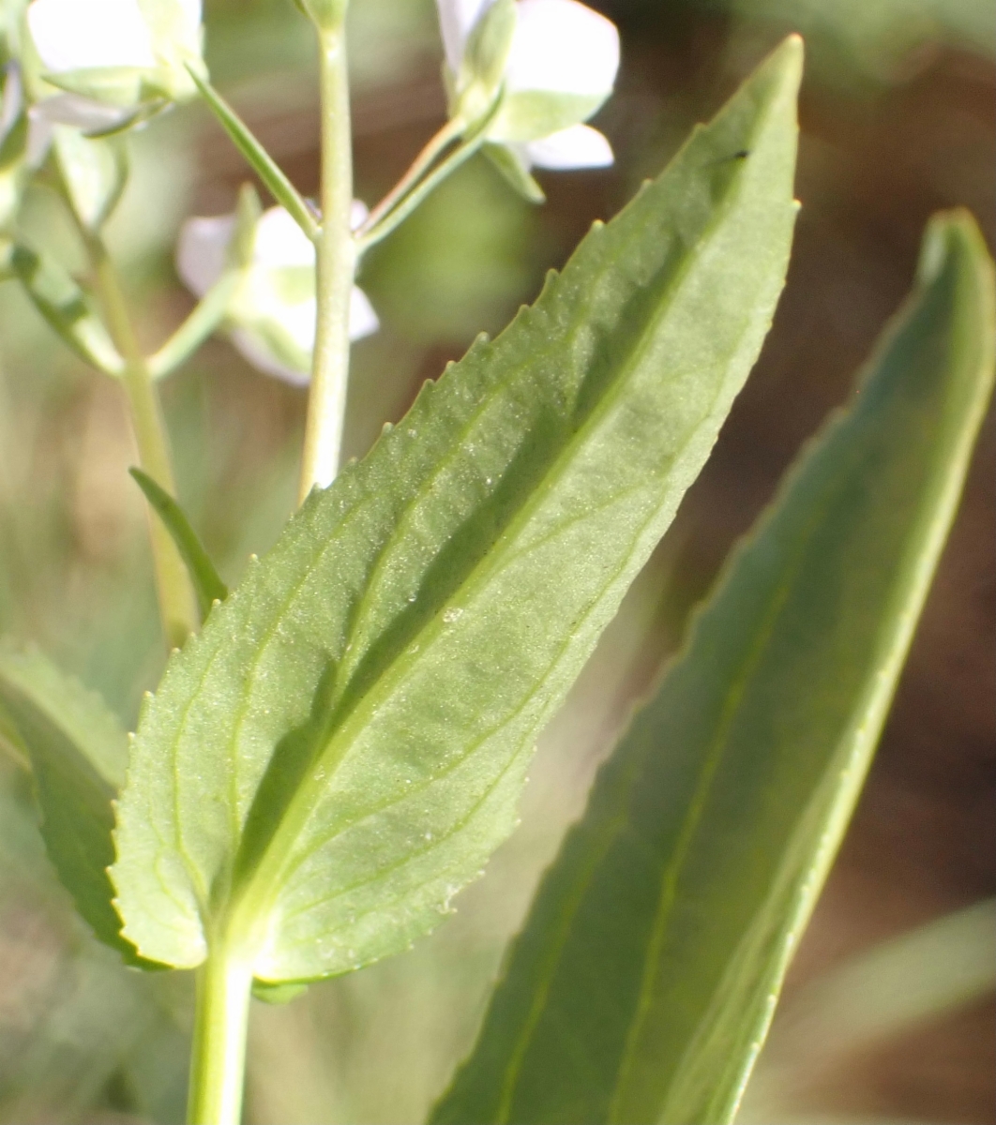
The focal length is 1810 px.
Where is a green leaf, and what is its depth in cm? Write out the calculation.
Position in the image: (450, 586)
Edge pixels: (173, 964), (794, 39)
Size in the image = sqrt((794 - 173)**2 + (964 - 39)**2) = 1114 px
True size ~ 4.2 cm
Depth = focal length * true size / size in the image = 1810 * 4.2 / 1114 = 6.8 cm
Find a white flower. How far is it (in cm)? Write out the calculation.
Position in the image: (269, 289)
Edge pixels: (188, 219), (356, 338)
Size in the image = sqrt((356 - 188)**2 + (338 - 219)**2) = 206 px
True size ~ 1.1 cm
Depth = focal length * true size / size in the image = 1810 * 1.1 / 206 = 9.7 cm
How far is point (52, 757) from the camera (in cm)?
7.8
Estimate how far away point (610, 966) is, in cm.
9.1
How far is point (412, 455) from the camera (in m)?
0.067
